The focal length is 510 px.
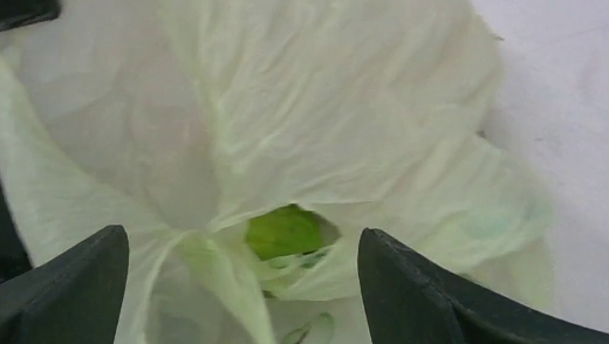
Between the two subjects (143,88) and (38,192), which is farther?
(143,88)

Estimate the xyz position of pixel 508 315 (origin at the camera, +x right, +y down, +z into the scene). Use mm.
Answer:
(33, 24, 87)

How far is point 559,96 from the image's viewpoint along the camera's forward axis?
41.4cm

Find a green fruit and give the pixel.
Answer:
(284, 231)

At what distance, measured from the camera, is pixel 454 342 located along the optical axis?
8.5cm

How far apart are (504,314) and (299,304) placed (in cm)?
32.5

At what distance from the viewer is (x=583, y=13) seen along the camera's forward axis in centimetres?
43.6

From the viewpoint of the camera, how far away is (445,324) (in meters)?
0.089

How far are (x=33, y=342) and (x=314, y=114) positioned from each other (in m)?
0.184

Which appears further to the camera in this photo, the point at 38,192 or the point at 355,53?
the point at 355,53

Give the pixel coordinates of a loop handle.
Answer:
[210, 305]

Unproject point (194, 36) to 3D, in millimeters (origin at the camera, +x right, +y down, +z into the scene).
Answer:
(-50, -62, 230)

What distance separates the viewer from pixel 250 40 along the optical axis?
23.6 cm

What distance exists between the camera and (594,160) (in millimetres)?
388

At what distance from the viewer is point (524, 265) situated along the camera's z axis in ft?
1.163

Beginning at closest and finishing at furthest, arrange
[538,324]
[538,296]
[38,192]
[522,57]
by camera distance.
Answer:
[538,324], [38,192], [538,296], [522,57]

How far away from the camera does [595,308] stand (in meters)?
0.350

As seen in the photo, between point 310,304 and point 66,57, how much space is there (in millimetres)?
257

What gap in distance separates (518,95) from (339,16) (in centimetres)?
22.5
